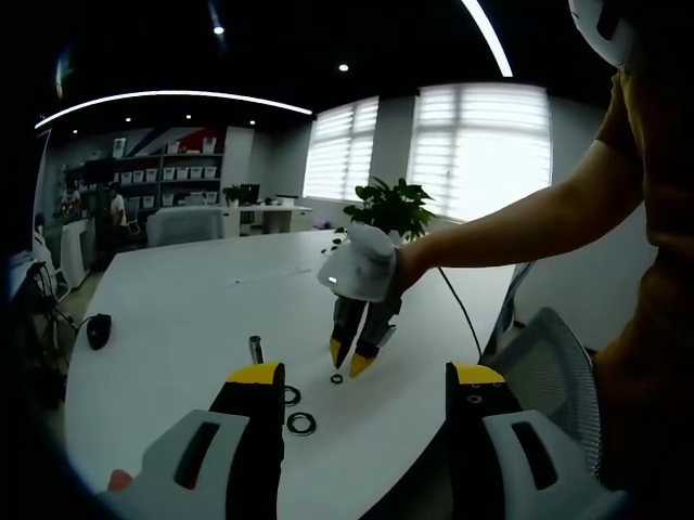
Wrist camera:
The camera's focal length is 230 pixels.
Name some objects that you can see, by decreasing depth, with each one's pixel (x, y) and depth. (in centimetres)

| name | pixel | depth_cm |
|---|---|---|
| white desk | [275, 219] | 313.1 |
| black computer monitor | [249, 193] | 312.9 |
| green potted plant | [232, 194] | 275.9 |
| green potted plant | [398, 210] | 100.4 |

